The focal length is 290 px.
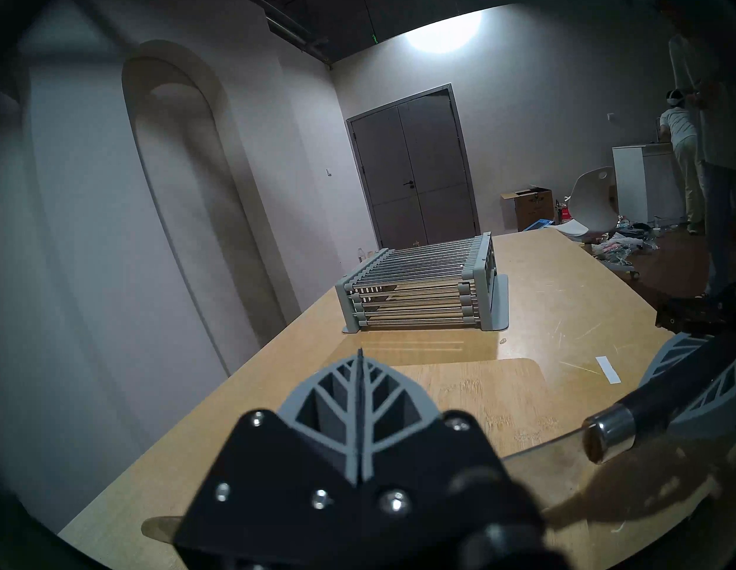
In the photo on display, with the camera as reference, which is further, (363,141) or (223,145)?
(363,141)

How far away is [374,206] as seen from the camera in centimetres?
441.2

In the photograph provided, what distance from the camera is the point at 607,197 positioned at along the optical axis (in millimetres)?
1627

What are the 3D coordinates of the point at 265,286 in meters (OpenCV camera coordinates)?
(-0.769, 0.015, 2.109)

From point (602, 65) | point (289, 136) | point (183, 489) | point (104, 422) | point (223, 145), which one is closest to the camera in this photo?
point (183, 489)

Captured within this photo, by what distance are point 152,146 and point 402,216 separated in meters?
3.41

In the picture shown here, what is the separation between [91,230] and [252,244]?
1.14 m

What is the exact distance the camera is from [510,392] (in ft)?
0.79

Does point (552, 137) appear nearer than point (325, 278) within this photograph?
No

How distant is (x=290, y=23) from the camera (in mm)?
2755

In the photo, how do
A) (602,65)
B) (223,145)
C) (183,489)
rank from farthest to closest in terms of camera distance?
(602,65) → (223,145) → (183,489)

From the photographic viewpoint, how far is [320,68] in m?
3.69

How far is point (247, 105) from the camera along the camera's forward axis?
1.91 meters

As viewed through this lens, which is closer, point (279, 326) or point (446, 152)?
point (279, 326)

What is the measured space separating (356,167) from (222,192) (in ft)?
9.31

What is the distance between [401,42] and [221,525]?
4880 mm

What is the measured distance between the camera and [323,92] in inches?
143.56

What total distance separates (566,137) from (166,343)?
461.3 cm

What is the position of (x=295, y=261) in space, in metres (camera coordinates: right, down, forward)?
(-0.563, -0.179, 2.192)

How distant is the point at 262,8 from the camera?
2186mm

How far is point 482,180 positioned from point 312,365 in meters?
4.10

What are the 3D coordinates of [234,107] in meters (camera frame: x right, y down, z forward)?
(-0.917, -1.220, 1.783)

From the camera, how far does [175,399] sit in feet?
3.87
